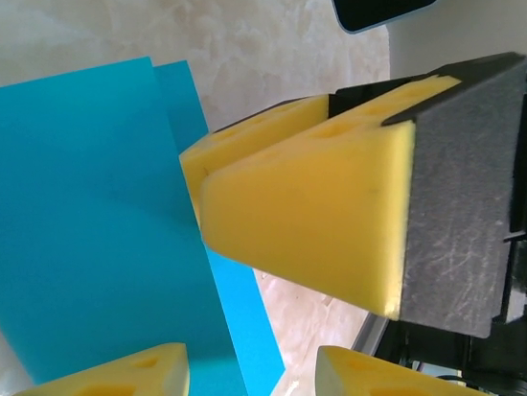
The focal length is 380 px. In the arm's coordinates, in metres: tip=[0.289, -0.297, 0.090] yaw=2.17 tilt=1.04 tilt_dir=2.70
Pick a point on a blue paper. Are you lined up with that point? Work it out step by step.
Blue paper: pixel (112, 228)
Where the gripper would land if it went straight down: (82, 317)
Offset right in the image ≈ -0.023 m (as if seen from straight overhead; perspective puts the point's pixel right of the landing spot)
Offset up in the image ≈ 0.033 m
Image right, in the arm's axes = (cos(yaw), sin(yaw)) = (cos(2.17), sin(2.17)) = (-0.564, 0.826)
Image up, in the arm's axes = (-sin(yaw), cos(yaw)) = (-0.826, -0.564)
Move = offset right × image right + offset up × image up = -0.023 × (-0.564, 0.826) + 0.033 × (-0.826, -0.564) = (-0.014, -0.038) m
Target = tip + move = (0.289, -0.297) + (-0.014, -0.038) = (0.275, -0.335) m
Distance to move = √((-0.014)² + (-0.038)²) = 0.040 m
Lined up (within 0.02 m)? 0.040 ≥ 0.02, so no
